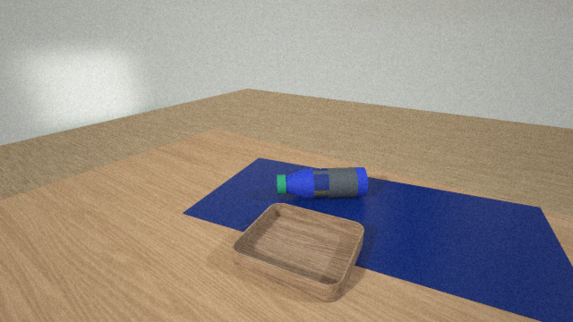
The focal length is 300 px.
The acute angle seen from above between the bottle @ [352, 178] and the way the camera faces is 89°.
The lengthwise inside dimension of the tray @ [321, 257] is 12.5 centimeters.
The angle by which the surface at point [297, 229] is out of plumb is 90°.
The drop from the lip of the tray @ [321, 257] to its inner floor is 1.9 centimeters.
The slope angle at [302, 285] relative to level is 90°.
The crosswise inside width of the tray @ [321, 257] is 10.8 centimeters.
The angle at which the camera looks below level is 24°.
